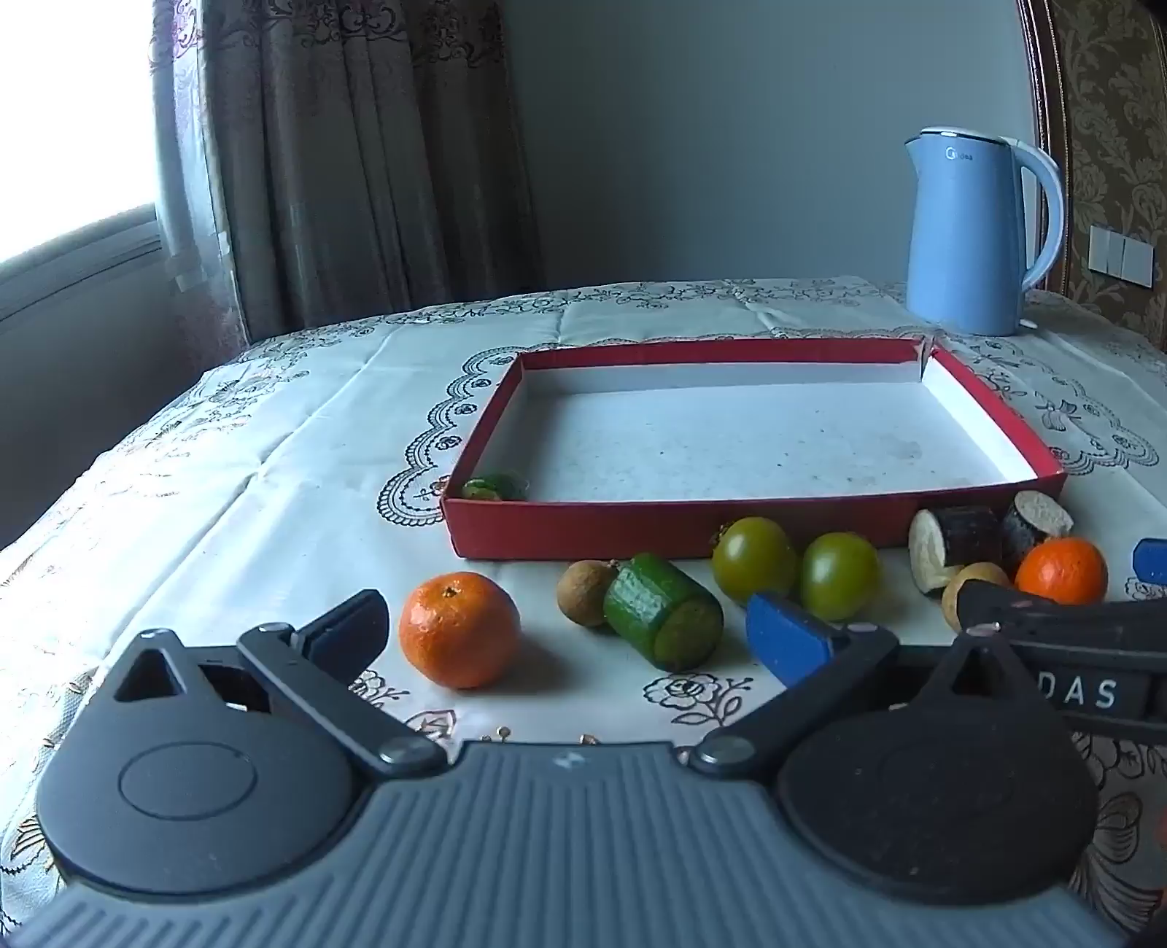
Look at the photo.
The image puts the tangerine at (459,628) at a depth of 6.8 inches.
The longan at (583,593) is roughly 0.7 inches across.
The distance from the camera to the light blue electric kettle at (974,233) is 16.7 inches.
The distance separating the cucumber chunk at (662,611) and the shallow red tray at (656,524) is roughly 2.1 inches.
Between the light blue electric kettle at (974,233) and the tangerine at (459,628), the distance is 24.1 inches.
